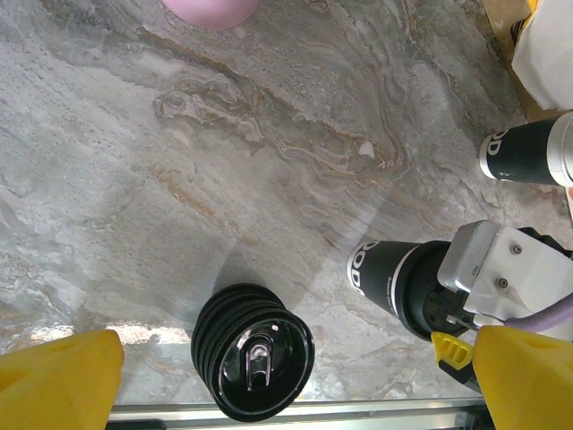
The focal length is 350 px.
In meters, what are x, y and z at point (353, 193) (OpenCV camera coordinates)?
(0.070, -0.025, 0.395)

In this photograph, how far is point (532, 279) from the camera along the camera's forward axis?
18.1 centimetres

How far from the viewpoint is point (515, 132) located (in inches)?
16.58

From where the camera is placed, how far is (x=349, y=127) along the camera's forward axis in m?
0.386

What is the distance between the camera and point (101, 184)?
300mm

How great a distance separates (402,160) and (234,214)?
8.31 inches

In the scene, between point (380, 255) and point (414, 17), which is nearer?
point (380, 255)

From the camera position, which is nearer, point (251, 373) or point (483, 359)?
point (483, 359)

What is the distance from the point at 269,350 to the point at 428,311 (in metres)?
0.133

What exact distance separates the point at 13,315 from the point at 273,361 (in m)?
0.217

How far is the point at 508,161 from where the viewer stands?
42.3 centimetres

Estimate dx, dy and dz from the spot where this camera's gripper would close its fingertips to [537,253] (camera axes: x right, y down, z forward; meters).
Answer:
(0.128, -0.015, 0.090)

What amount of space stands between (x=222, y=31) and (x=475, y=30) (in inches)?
12.96

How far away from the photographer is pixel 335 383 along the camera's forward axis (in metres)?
0.406

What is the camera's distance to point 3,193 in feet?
0.902

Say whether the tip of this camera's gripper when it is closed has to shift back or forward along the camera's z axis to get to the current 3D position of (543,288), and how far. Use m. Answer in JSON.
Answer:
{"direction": "forward", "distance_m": 0.090}

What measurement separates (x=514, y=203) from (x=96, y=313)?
1.753 ft

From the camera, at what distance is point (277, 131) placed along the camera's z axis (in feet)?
1.168

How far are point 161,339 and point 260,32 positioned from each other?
31.0 cm

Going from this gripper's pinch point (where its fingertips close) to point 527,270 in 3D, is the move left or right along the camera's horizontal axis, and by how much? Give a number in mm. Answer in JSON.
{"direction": "right", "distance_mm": 122}

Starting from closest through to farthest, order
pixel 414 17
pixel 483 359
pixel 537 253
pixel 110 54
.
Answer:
pixel 483 359
pixel 537 253
pixel 110 54
pixel 414 17

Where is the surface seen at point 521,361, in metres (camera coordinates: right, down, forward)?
(0.049, 0.031, 0.074)

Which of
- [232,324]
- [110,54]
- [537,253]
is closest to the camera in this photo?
[537,253]

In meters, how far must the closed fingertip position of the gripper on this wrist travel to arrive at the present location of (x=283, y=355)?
0.227

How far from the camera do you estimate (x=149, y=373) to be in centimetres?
32.8

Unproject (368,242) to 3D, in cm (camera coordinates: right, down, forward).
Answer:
(8.6, 3.0, 38.9)

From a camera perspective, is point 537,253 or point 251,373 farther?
point 251,373
